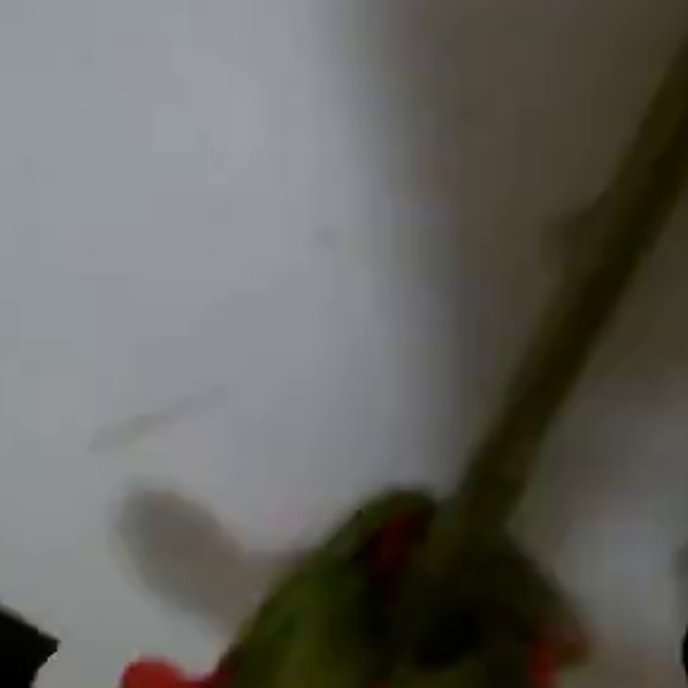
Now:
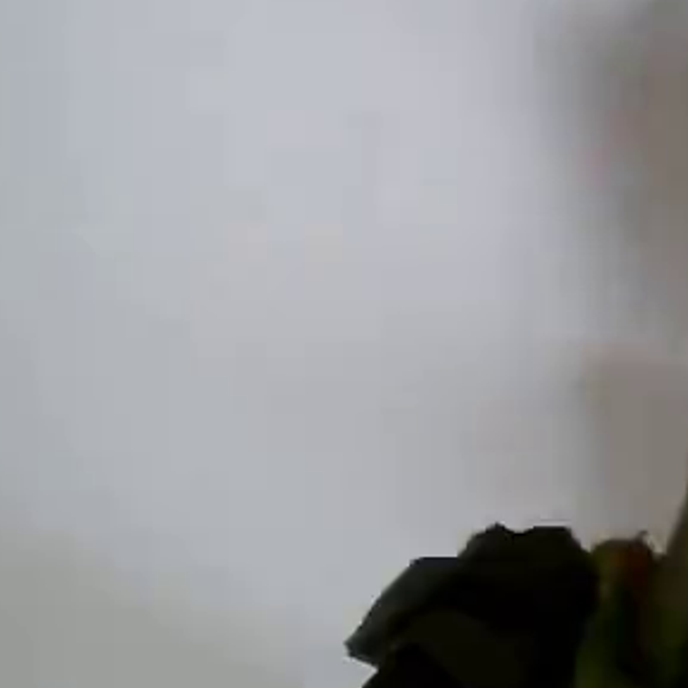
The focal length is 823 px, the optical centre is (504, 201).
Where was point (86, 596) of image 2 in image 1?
out of view
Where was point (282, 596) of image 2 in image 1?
out of view
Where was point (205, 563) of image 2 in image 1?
out of view
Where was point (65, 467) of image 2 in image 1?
out of view
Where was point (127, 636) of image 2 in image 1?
out of view
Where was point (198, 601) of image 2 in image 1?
out of view
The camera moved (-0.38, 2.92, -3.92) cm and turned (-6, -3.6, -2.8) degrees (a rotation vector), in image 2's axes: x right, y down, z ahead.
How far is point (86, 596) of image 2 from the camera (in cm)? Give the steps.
Match in image 1: out of view, so can't triangulate
Depth ≈ 23.5 cm
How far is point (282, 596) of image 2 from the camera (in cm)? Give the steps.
Match in image 1: out of view, so can't triangulate
Depth ≈ 24.5 cm
